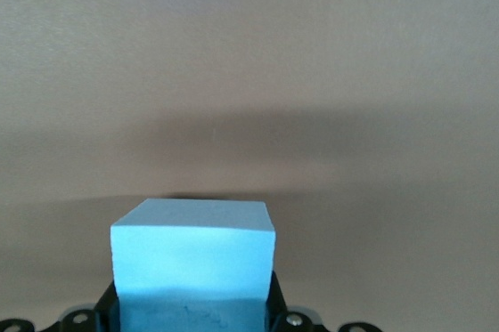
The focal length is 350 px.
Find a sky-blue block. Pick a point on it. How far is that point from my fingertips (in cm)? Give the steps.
Where the fingertips would meet: pixel (199, 287), depth ≈ 16.4 cm
Sky-blue block: pixel (193, 260), depth ≈ 12.7 cm
Forward = object depth - fingertip depth = 12.7 - 16.4 = -3.7 cm
Right of the fingertips ≈ 0.0 cm
Down from the fingertips ≈ -2.3 cm
Total distance = sqrt(forward^2 + right^2 + down^2) = sqrt((-3.7)^2 + 0.0^2 + (-2.3)^2) = 4.4 cm
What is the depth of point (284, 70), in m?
0.194
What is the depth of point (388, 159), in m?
0.212
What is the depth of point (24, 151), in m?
0.190
